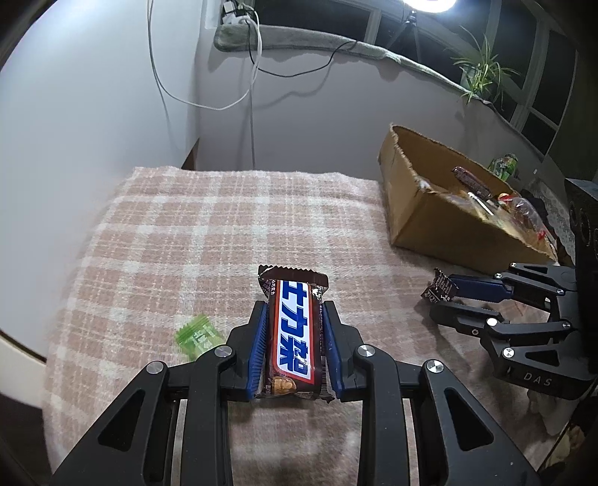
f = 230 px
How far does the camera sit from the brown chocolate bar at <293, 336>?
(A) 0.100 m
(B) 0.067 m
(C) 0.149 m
A
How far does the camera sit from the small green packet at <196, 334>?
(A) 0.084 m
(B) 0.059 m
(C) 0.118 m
C
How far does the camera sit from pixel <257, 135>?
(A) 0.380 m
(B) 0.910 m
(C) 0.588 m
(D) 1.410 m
C
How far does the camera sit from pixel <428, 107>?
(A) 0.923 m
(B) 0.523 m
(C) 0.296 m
B
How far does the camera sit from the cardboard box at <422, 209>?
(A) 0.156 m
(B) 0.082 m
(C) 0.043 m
A
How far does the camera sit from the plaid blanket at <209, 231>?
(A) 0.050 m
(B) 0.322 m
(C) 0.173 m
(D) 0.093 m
C
